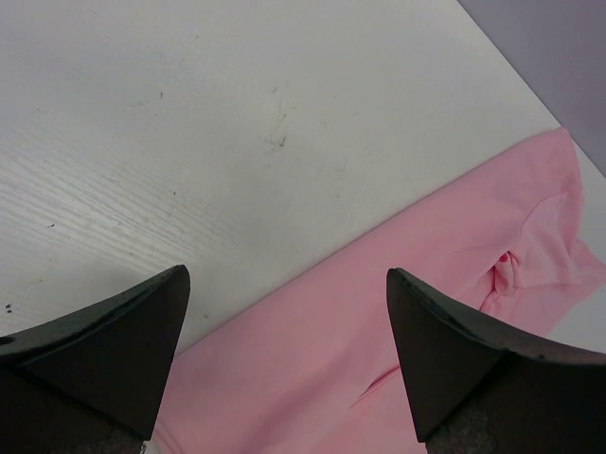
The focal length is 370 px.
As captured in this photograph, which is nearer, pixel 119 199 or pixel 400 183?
pixel 119 199

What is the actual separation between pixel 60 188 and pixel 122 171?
0.04m

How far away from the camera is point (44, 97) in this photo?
0.22 metres

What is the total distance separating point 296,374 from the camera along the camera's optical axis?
295 mm

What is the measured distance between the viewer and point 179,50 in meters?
0.27

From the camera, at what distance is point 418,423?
0.11 metres

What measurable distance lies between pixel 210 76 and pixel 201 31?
1.32 inches

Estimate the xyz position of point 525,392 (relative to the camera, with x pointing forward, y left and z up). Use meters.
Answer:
(0.057, -0.035, -0.025)

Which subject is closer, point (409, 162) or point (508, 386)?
point (508, 386)

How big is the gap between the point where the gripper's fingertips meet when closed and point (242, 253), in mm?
136

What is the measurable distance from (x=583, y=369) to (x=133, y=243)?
24.5 centimetres

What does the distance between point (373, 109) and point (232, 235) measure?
185 millimetres

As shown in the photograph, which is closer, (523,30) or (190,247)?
(190,247)

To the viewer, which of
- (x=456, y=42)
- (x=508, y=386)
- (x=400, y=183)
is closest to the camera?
(x=508, y=386)

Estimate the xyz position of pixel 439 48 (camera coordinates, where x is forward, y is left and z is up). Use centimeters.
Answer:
(40.5, -15.3, 20.1)

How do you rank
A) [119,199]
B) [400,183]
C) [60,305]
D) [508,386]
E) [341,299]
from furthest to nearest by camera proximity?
[400,183]
[341,299]
[119,199]
[60,305]
[508,386]

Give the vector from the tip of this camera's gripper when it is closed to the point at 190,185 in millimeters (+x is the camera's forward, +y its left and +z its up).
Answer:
(114, 73, 49)

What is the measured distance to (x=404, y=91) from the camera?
0.37 metres

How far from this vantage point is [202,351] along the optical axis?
259 mm

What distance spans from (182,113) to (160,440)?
22.2 centimetres

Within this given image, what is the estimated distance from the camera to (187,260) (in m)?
0.26

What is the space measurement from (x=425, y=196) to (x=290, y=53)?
7.51 inches

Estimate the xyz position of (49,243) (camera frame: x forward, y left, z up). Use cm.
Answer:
(22.0, 15.0, -0.7)

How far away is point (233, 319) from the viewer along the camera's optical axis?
0.27 metres

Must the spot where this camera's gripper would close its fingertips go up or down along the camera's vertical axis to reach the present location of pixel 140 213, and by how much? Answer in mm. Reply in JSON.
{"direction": "up", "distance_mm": 29}

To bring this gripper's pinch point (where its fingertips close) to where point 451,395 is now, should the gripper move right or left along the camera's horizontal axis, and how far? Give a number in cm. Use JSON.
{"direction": "right", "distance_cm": 4.0}

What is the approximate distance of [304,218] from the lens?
1.009ft
